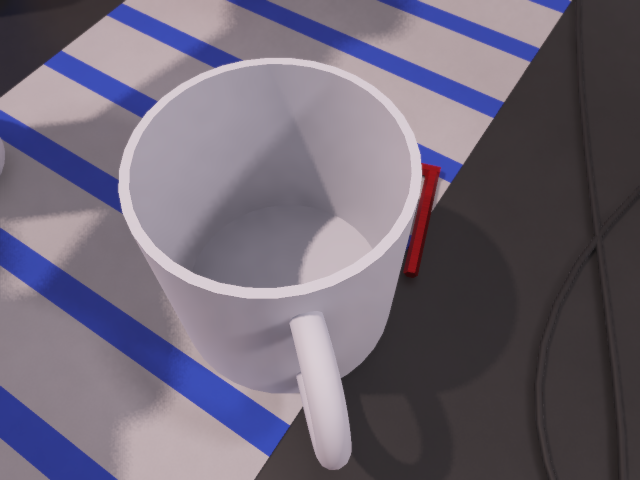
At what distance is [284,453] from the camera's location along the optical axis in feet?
0.681

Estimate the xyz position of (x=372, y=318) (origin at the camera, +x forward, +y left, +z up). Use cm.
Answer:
(18.9, -1.8, -2.6)

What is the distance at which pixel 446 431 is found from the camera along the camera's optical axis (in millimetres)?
211

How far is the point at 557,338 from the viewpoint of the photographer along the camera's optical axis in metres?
0.230

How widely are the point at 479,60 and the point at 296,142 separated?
0.484 feet

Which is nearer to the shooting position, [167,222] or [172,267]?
[172,267]

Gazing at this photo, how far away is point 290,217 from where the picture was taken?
0.255 meters

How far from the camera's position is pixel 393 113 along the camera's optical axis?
176 millimetres

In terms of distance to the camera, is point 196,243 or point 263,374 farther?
point 196,243

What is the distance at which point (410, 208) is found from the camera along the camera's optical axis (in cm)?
15.7

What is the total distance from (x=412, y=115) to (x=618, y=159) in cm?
10.3

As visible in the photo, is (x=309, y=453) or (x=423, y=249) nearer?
(x=309, y=453)

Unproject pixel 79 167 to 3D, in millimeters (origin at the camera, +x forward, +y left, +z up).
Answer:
(275, 117, 35)

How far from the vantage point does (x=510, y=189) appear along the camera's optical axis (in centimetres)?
26.9

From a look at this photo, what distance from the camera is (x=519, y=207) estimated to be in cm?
26.3

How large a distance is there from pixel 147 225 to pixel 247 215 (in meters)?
0.081

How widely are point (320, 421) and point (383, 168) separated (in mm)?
92
